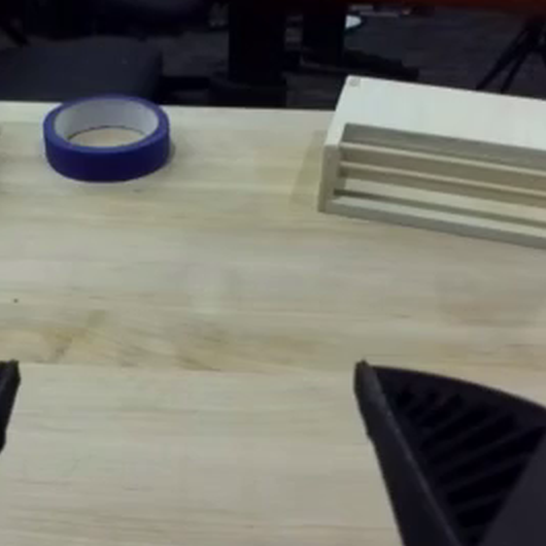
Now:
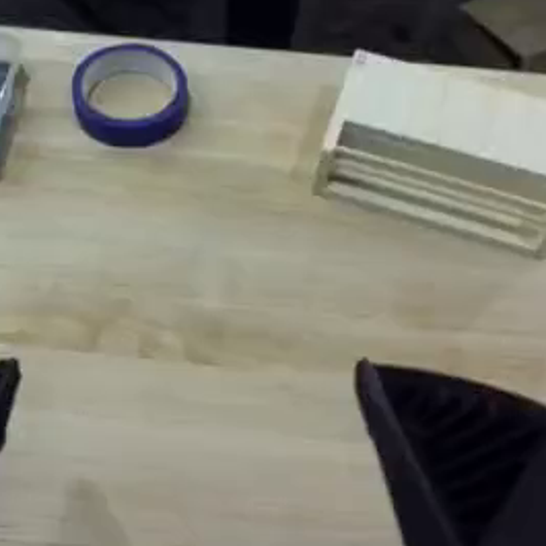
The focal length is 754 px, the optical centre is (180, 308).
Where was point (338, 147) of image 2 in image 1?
[342, 147]
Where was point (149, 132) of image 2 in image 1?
[127, 164]
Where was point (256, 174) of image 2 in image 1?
[251, 198]
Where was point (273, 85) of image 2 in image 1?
[261, 132]
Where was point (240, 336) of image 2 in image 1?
[247, 342]
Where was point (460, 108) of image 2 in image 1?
[470, 109]
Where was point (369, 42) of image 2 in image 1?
hidden
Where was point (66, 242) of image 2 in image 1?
[31, 261]
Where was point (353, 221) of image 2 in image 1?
[369, 233]
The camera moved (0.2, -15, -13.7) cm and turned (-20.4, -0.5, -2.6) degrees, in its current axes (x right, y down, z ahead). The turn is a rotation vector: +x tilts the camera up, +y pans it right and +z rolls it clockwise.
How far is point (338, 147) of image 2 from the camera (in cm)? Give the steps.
In image 1: (342, 147)
Lens distortion: small
Corrected for the turn = (342, 147) rotated by (20.4, 0.5, 2.6) degrees = (390, -162)
Disparity in y = -162 - 147 = -309 px
Pixels from centre = -162 - 308 = -470 px
Depth = (focal length × move down - pixels from centre × move ahead) / disparity = (754 × (-15) - (-470) × (-13.7)) / (-309) = (-11310 - 6439) / (-309) = -17749 / (-309) = 57.4 cm
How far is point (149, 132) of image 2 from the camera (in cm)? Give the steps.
In image 1: (127, 164)
Lens distortion: small
Corrected for the turn = (127, 164) rotated by (20.4, 0.5, 2.6) degrees = (141, -151)
Disparity in y = -151 - 132 = -283 px
Pixels from centre = -151 - 308 = -459 px
Depth = (focal length × move down - pixels from centre × move ahead) / disparity = (754 × (-15) - (-459) × (-13.7)) / (-283) = (-11310 - 6288.3) / (-283) = -17598.3 / (-283) = 62.2 cm
